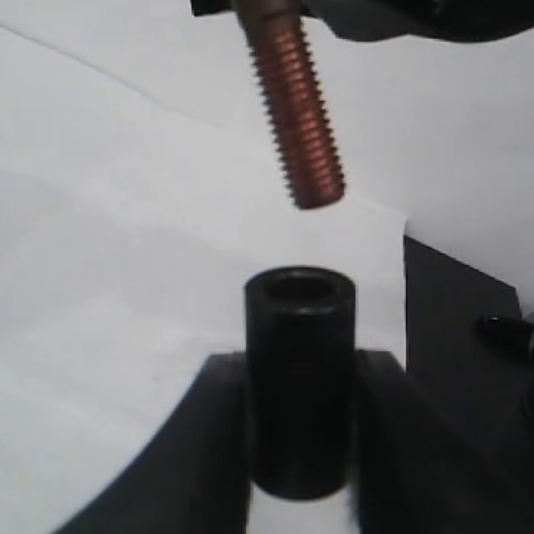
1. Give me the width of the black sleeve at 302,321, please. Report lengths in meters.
0.016m
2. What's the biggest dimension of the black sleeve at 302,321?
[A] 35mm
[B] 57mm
[A]
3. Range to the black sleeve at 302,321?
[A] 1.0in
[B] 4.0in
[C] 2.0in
[B]
